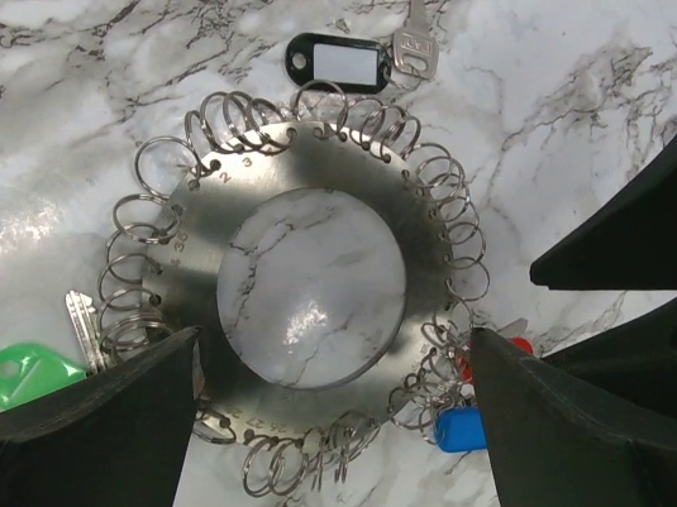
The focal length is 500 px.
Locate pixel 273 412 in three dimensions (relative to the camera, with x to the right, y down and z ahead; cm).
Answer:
(-2.7, 6.6, 20.4)

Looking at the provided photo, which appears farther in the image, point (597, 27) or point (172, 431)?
point (597, 27)

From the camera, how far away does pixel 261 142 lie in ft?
0.654

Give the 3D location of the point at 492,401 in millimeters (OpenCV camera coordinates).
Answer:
(40, 38, 125)

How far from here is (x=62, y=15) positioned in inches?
6.90

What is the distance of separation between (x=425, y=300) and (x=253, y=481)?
11.0cm

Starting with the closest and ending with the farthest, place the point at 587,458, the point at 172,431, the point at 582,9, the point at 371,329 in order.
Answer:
the point at 587,458
the point at 172,431
the point at 371,329
the point at 582,9

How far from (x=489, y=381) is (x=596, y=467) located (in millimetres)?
59

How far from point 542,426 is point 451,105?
0.182 metres

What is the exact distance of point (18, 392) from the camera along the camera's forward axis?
16.5 centimetres

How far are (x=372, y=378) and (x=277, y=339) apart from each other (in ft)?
0.162

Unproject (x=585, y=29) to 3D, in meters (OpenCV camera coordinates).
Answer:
(0.138, -0.126, 0.276)

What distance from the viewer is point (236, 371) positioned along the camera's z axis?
19.7cm

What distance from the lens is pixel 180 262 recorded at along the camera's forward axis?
189 mm

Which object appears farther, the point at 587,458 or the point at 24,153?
the point at 24,153

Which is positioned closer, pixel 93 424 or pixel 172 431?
pixel 93 424

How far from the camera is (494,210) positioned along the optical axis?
9.91 inches

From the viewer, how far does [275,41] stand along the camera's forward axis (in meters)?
0.205

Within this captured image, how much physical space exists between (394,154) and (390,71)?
37 millimetres

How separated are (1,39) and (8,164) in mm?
40

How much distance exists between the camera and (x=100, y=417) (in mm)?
90

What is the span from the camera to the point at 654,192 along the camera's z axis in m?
0.161

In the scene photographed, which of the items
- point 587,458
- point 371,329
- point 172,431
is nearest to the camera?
point 587,458
